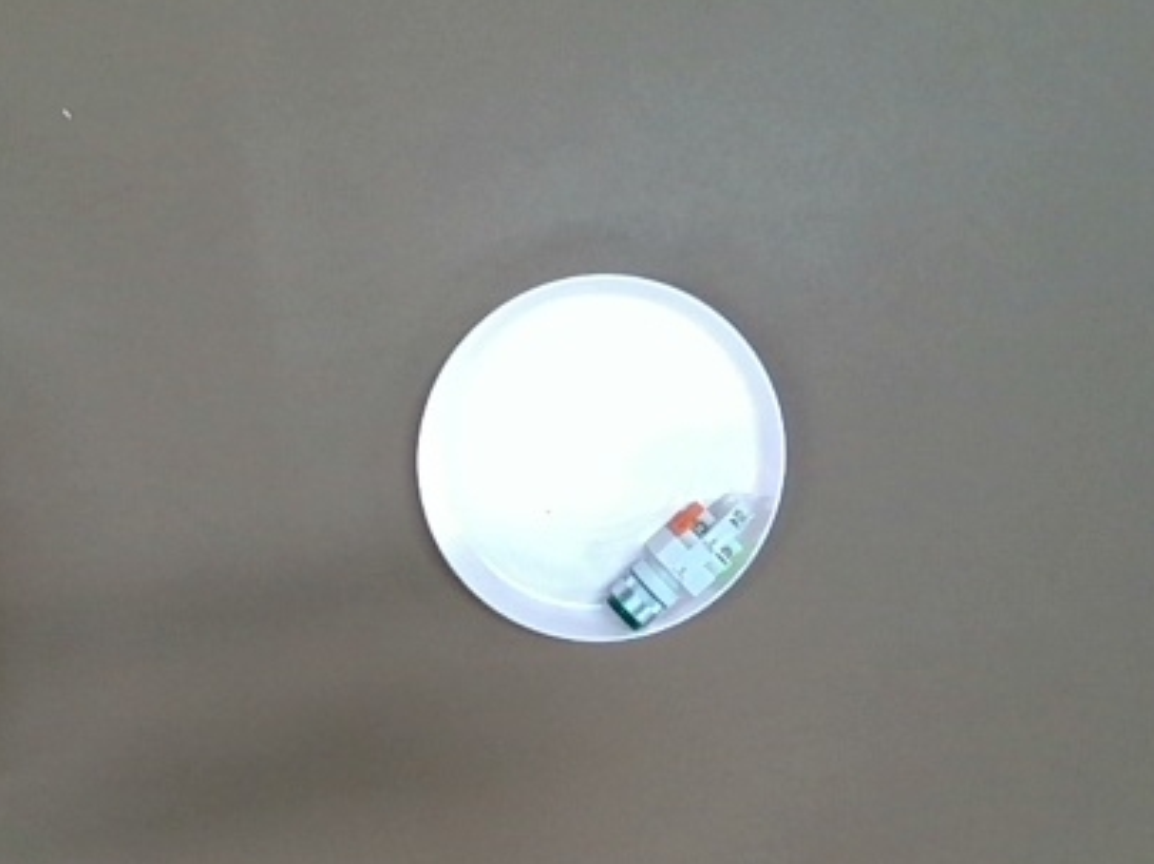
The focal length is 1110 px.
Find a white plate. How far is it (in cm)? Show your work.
Location: (599, 406)
Endpoints: (507, 613), (694, 300)
Size in pixels = √((694 - 507)² + (613 - 300)²) = 365 px
Real size ≈ 18.4 cm
Depth = focal length · real size / size in pixels = 1110 · 18.4 / 365 = 56.0 cm
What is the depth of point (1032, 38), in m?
0.525
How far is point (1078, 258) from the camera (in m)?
0.543
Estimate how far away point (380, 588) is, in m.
0.591
